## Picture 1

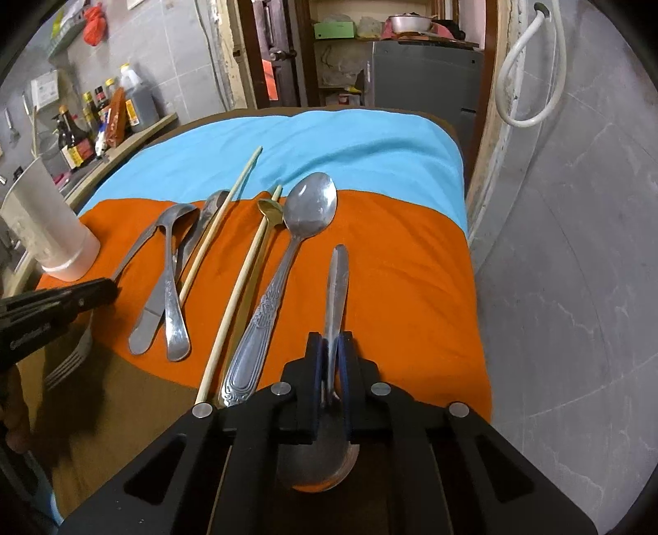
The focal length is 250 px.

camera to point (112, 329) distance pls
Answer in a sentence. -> The camera is separated from point (112, 329) by 12.9 centimetres.
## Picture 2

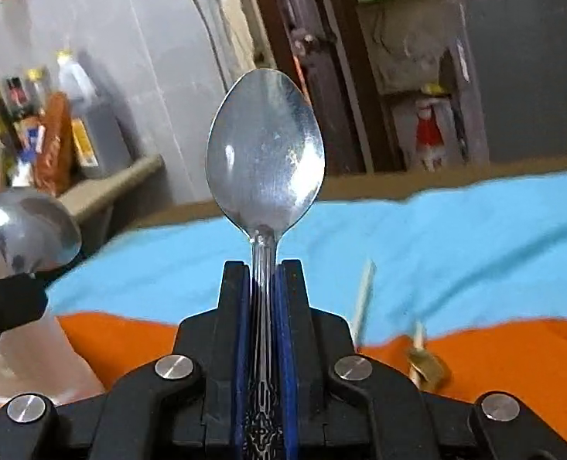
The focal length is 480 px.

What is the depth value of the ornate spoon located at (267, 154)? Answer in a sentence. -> From the lens, the ornate spoon located at (267, 154) is about 13.6 centimetres away.
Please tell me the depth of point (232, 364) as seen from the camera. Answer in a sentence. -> Relative to the camera, point (232, 364) sits at a depth of 8.4 centimetres.
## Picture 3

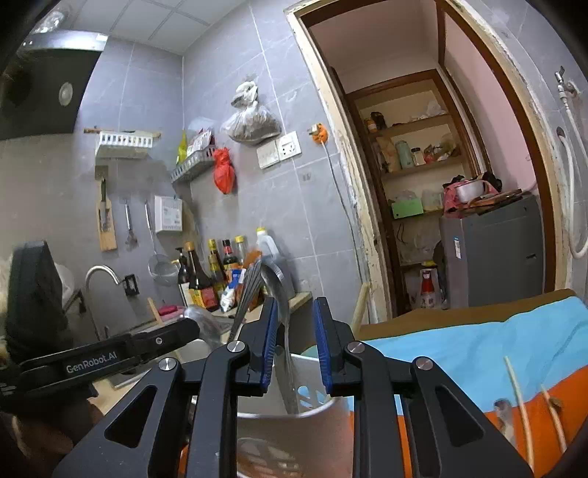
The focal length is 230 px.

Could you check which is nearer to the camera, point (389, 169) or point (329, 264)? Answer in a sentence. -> When point (389, 169) and point (329, 264) are compared by distance to the camera, the closer is point (329, 264).
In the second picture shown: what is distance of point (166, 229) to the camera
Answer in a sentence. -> The depth of point (166, 229) is 48.2 centimetres.
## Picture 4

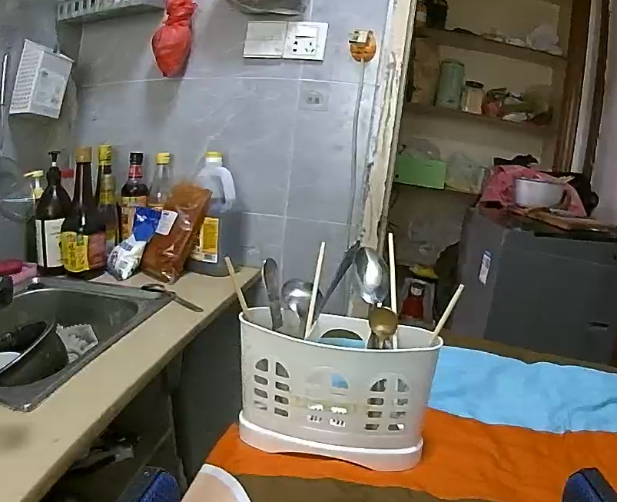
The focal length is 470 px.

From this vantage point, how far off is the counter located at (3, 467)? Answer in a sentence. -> Looking through the camera, the counter located at (3, 467) is about 34.9 centimetres away.
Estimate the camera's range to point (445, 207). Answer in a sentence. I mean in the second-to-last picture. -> Point (445, 207) has a depth from the camera of 133.7 centimetres.
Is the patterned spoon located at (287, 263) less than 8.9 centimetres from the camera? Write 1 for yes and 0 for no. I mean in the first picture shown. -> 0
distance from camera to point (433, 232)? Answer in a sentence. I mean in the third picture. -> The depth of point (433, 232) is 157.6 centimetres.
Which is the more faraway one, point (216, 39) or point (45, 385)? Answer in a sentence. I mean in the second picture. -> Out of point (216, 39) and point (45, 385), the one further from the camera is point (216, 39).
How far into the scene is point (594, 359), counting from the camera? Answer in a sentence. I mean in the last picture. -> Measured from the camera, point (594, 359) is 130.2 centimetres away.
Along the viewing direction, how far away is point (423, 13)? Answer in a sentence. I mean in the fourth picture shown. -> Point (423, 13) lies at roughly 202.3 centimetres from the camera.
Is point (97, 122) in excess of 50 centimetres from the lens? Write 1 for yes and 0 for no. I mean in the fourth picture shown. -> 1
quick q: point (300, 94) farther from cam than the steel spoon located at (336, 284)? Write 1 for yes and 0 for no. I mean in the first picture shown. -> 1
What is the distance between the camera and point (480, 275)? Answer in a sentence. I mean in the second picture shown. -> The depth of point (480, 275) is 29.4 centimetres.
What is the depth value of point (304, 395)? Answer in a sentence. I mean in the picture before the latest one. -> The range from the camera to point (304, 395) is 14.6 centimetres.
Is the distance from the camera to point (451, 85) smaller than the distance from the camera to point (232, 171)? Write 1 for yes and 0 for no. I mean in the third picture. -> 0
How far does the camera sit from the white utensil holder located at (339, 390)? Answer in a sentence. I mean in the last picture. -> The camera is separated from the white utensil holder located at (339, 390) by 39.7 centimetres.
